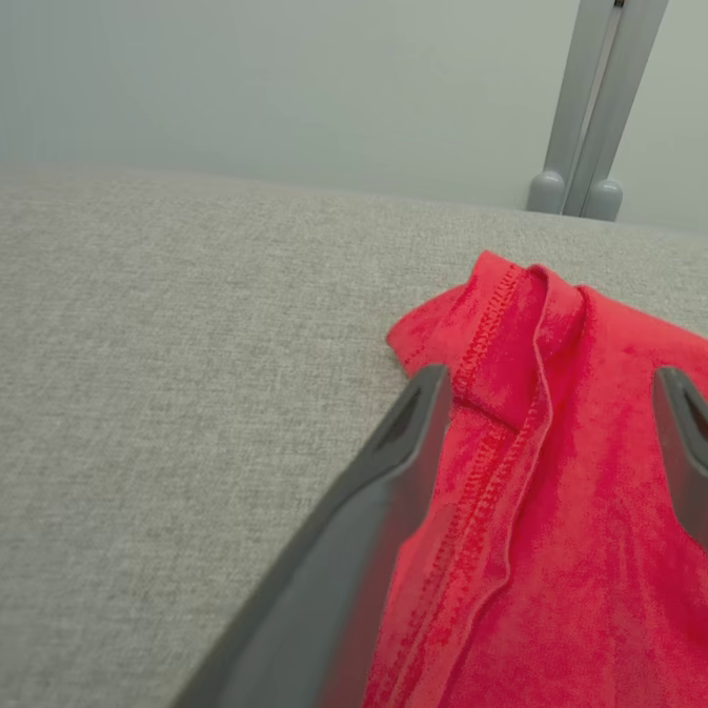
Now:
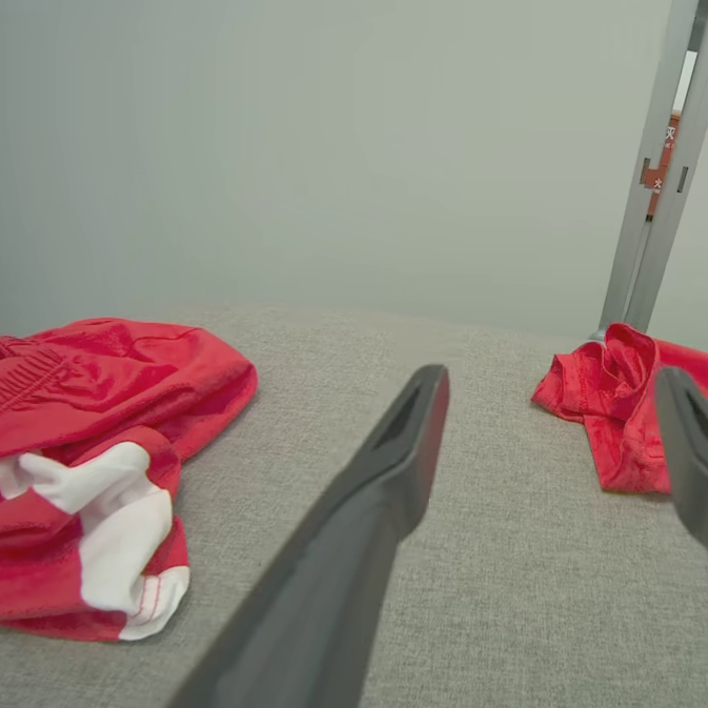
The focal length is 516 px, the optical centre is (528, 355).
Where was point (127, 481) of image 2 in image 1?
out of view
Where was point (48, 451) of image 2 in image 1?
out of view
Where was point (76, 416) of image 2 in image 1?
out of view
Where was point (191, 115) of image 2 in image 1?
out of view
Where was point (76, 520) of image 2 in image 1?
out of view
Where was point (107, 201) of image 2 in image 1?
out of view
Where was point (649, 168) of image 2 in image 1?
out of view
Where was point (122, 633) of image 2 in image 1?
out of view
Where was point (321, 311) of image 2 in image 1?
out of view
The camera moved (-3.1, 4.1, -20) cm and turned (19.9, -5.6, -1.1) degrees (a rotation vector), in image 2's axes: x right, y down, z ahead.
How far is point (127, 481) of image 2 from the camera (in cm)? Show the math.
Same point in image 1: out of view, so can't triangulate
Depth by eye ≈ 21.9 cm
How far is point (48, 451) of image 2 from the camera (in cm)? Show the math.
Same point in image 1: out of view, so can't triangulate
Depth by eye ≈ 22.4 cm
